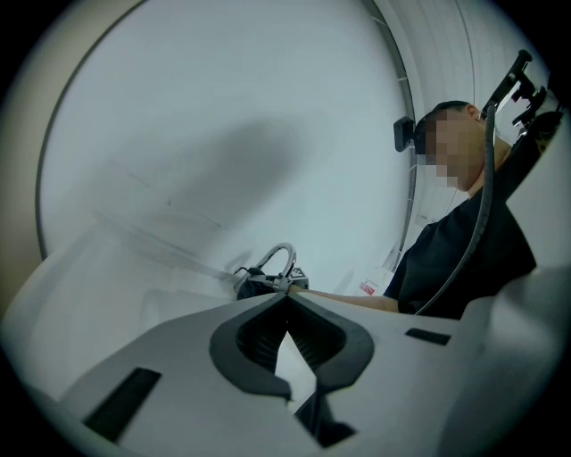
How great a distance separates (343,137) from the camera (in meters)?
0.538

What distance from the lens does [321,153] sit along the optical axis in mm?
504

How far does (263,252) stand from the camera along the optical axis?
529mm

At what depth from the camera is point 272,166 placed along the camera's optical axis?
417 mm

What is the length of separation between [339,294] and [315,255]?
93.6 cm

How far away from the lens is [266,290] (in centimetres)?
39.3

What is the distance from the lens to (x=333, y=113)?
1.498 ft

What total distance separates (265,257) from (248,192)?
25.4cm

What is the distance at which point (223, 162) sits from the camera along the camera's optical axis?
0.335 meters

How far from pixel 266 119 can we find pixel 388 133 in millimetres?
1052

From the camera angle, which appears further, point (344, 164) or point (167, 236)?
point (344, 164)

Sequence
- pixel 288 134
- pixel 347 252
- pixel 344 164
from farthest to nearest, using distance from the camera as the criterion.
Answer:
pixel 347 252 > pixel 344 164 > pixel 288 134

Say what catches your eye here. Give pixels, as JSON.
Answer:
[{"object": "faucet", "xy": [293, 256]}]

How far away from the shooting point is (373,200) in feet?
3.135

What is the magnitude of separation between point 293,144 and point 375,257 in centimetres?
187.3

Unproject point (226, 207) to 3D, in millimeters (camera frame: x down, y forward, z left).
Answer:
(-61, 391, 179)

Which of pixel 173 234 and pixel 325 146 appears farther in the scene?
pixel 325 146

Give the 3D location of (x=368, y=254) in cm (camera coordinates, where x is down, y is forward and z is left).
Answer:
(31.5, 138.5, -95.1)
